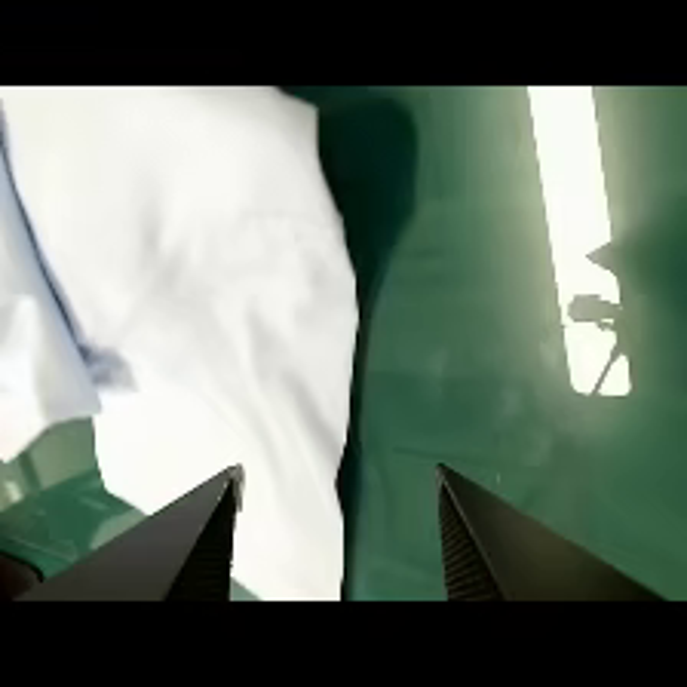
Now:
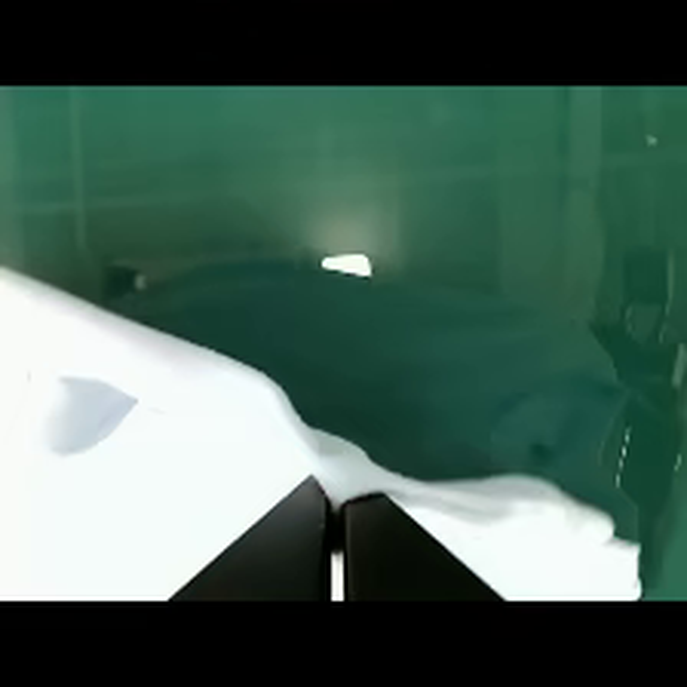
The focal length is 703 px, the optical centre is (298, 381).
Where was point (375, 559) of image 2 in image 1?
on the gripper
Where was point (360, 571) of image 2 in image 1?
on the gripper
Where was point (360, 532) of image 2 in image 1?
on the gripper
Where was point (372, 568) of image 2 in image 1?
on the gripper
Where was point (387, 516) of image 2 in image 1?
on the gripper
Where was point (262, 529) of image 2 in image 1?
on the gripper
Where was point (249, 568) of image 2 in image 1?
on the gripper
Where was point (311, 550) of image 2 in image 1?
on the gripper
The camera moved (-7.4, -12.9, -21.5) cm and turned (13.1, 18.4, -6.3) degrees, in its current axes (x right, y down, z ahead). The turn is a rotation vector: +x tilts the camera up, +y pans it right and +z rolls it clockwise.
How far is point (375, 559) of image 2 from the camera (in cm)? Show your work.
Same point in image 1: it moves with the camera, so can't triangulate
Estimated depth ≈ 11.7 cm
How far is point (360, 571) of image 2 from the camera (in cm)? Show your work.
Same point in image 1: it moves with the camera, so can't triangulate
Estimated depth ≈ 11.8 cm
